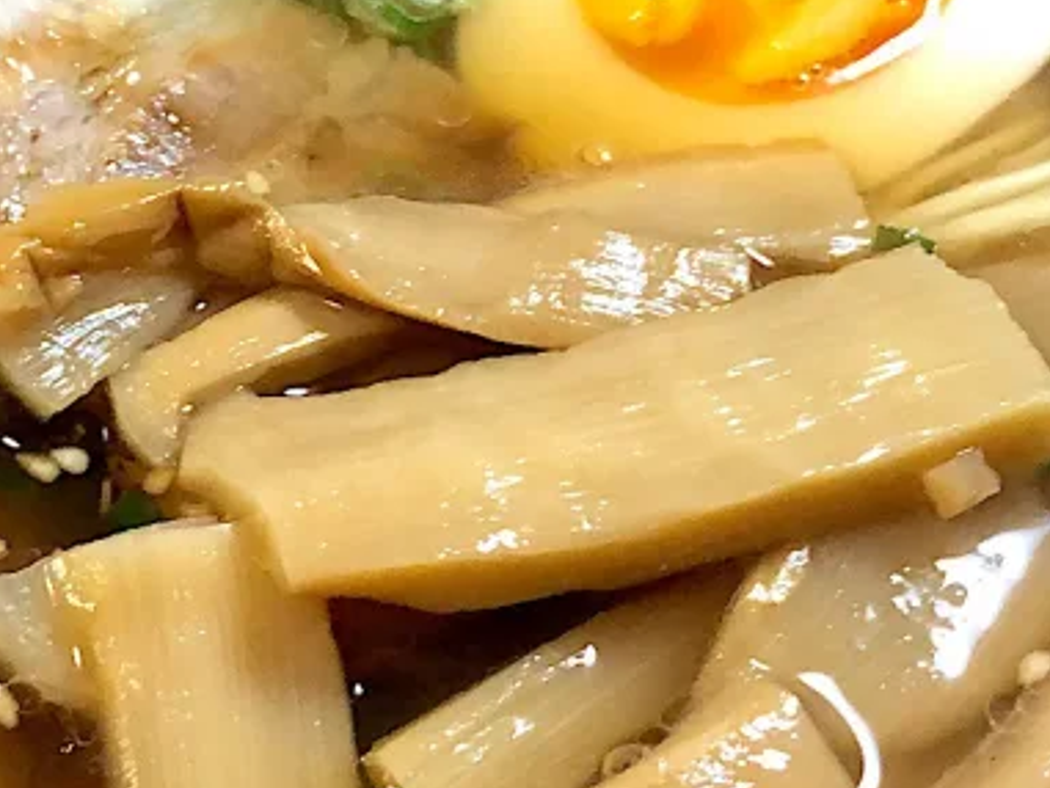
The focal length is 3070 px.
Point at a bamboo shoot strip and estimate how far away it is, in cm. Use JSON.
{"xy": [637, 444], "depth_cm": 20.9}
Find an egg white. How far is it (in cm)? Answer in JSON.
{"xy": [866, 108], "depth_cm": 25.5}
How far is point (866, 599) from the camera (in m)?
0.212
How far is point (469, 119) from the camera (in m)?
0.258
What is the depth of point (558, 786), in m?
0.206
